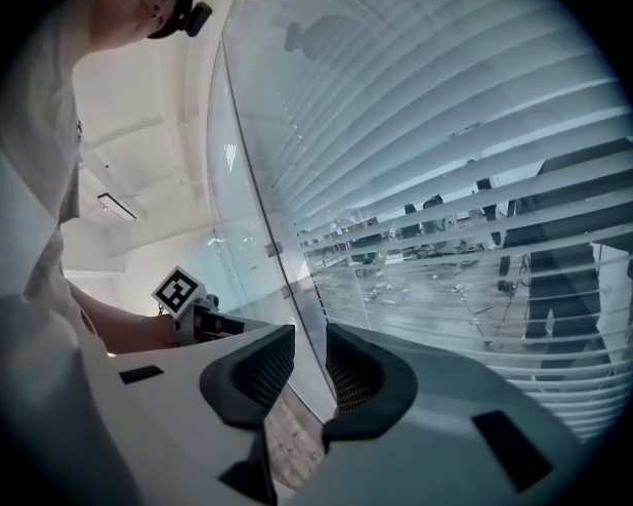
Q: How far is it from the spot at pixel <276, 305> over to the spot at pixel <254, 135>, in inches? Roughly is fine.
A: 22
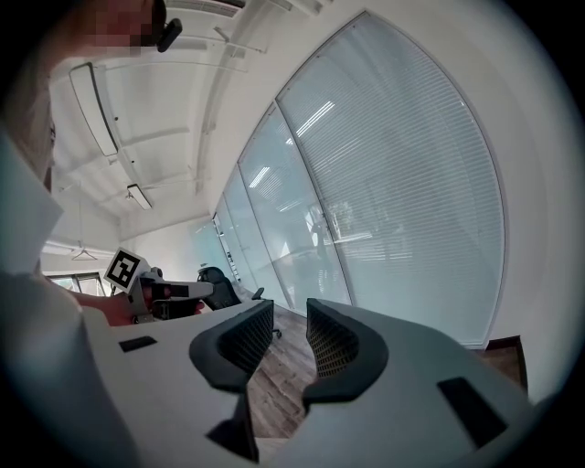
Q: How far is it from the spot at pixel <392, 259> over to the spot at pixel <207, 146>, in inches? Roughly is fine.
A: 155
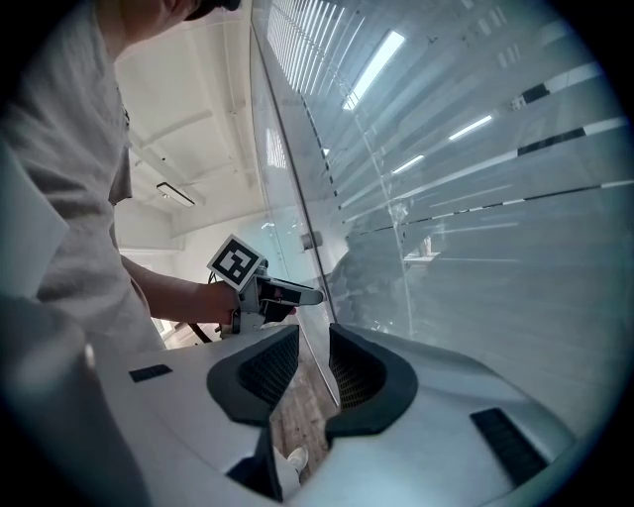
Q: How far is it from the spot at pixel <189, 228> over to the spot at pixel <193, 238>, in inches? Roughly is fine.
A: 15
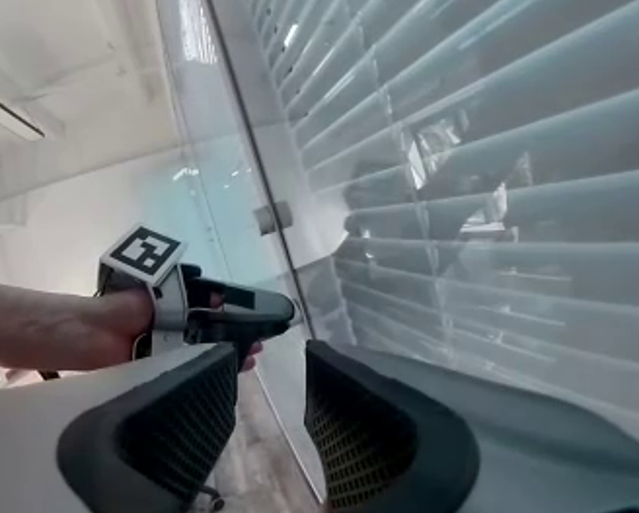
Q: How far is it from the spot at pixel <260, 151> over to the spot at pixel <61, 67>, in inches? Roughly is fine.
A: 161
